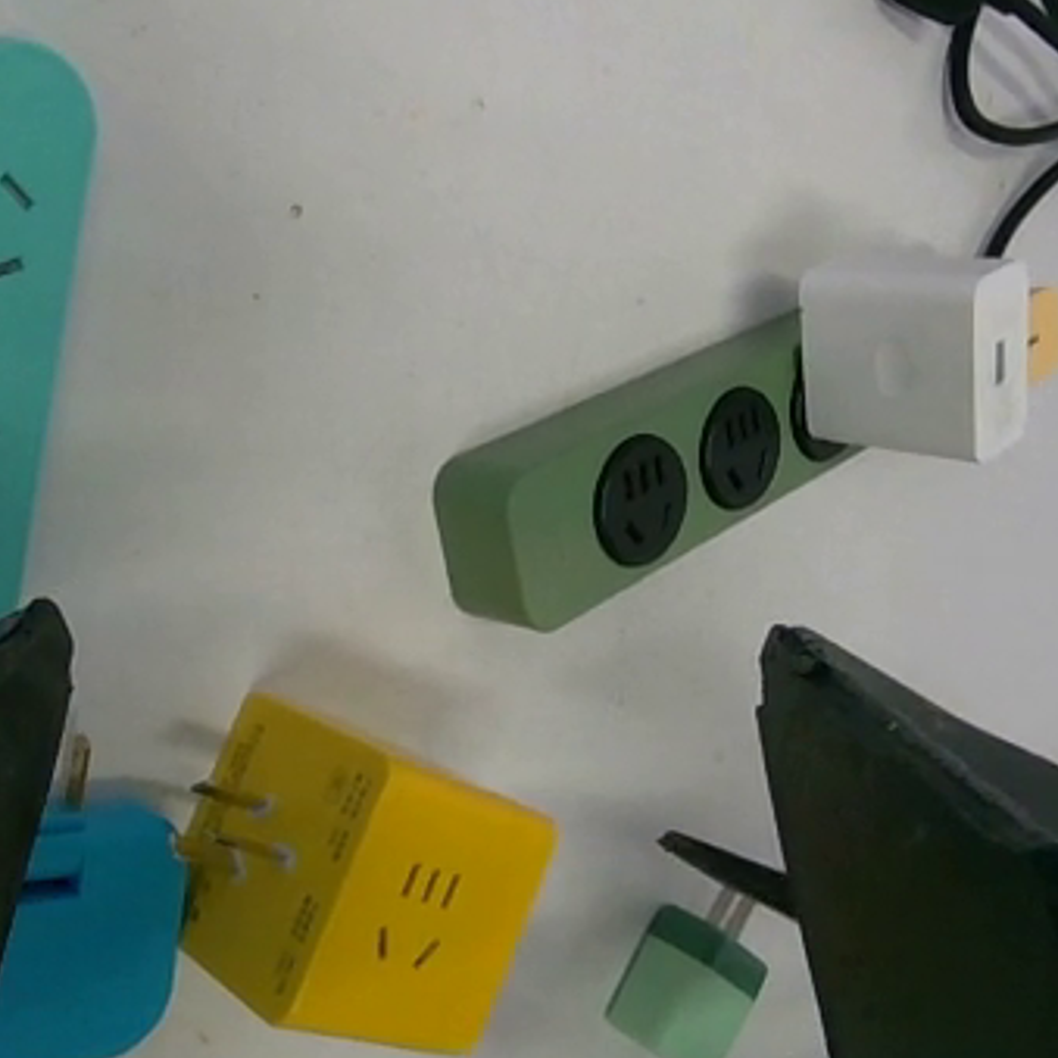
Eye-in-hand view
If a scanner swept across the photo starting from its left edge, which would it reach first, the white adapter or the power strip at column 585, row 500?
=> the power strip
To bring the power strip toward the white adapter, should the gripper drag it leftward in the image?
=> no
